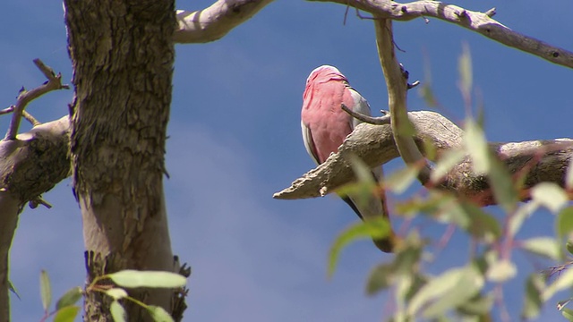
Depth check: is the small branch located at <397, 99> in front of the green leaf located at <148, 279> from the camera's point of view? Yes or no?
no
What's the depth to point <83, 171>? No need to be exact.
~1.5 meters
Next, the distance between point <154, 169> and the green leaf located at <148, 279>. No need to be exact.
~0.3 meters
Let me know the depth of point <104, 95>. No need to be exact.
~1.5 meters
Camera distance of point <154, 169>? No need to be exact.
~1.5 meters
